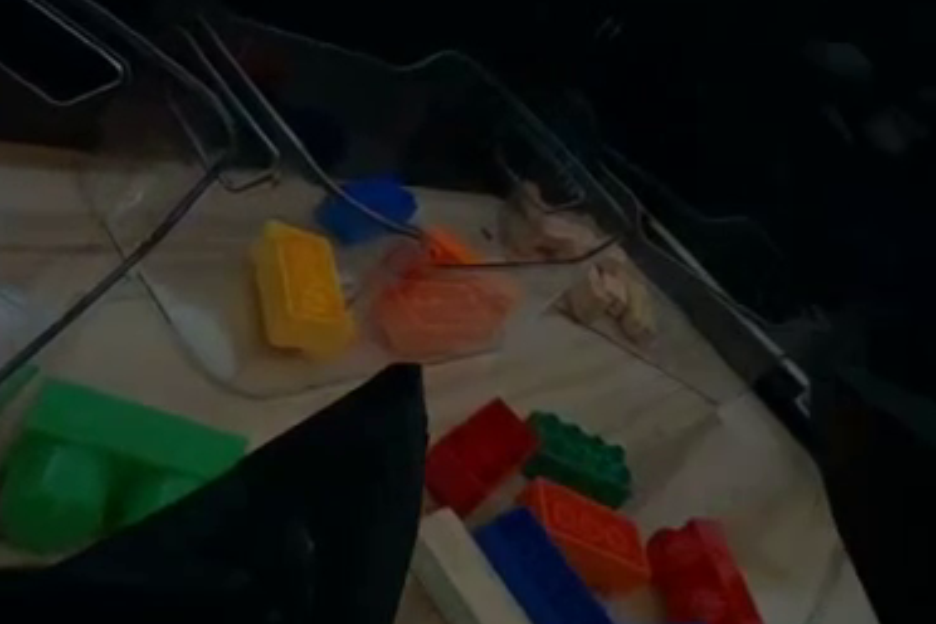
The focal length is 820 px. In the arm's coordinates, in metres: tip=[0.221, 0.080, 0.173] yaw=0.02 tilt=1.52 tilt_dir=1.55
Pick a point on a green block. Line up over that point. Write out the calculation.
Green block: pixel (577, 456)
Where the gripper would land: below the image
Offset right in the image ≈ 0.134 m
Offset up in the image ≈ 0.258 m
Image right, in the arm's axes = (cos(yaw), sin(yaw)) = (cos(0.02), sin(0.02)) = (1.000, 0.020)
Image up, in the arm's axes = (-sin(yaw), cos(yaw)) = (-0.020, 1.000)
Move = offset right · image right + offset up · image up = 0.134 · (1.000, 0.020) + 0.258 · (-0.020, 1.000) = (0.129, 0.261) m
Target = tip + move = (0.221, 0.080) + (0.129, 0.261) = (0.350, 0.341) m
Distance to move = √(0.129² + 0.261²) = 0.291 m
Lined up already (within 0.02 m)? 0.291 ≥ 0.02, so no
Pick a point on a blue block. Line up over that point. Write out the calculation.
Blue block: pixel (564, 610)
Where the gripper would land: below the image
Offset right in the image ≈ 0.128 m
Offset up in the image ≈ 0.155 m
Image right, in the arm's axes = (cos(yaw), sin(yaw)) = (cos(0.02), sin(0.02)) = (1.000, 0.020)
Image up, in the arm's axes = (-sin(yaw), cos(yaw)) = (-0.020, 1.000)
Move = offset right · image right + offset up · image up = 0.128 · (1.000, 0.020) + 0.155 · (-0.020, 1.000) = (0.125, 0.158) m
Target = tip + move = (0.221, 0.080) + (0.125, 0.158) = (0.346, 0.238) m
Distance to move = √(0.125² + 0.158²) = 0.201 m
Lined up already (within 0.02 m)? 0.201 ≥ 0.02, so no
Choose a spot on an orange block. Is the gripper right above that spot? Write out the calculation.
Orange block: pixel (592, 532)
Where the gripper would land: below the image
Offset right in the image ≈ 0.143 m
Offset up in the image ≈ 0.209 m
Image right, in the arm's axes = (cos(yaw), sin(yaw)) = (cos(0.02), sin(0.02)) = (1.000, 0.020)
Image up, in the arm's axes = (-sin(yaw), cos(yaw)) = (-0.020, 1.000)
Move = offset right · image right + offset up · image up = 0.143 · (1.000, 0.020) + 0.209 · (-0.020, 1.000) = (0.139, 0.212) m
Target = tip + move = (0.221, 0.080) + (0.139, 0.212) = (0.360, 0.292) m
Distance to move = √(0.139² + 0.212²) = 0.254 m
Lined up (within 0.02 m)? 0.254 ≥ 0.02, so no
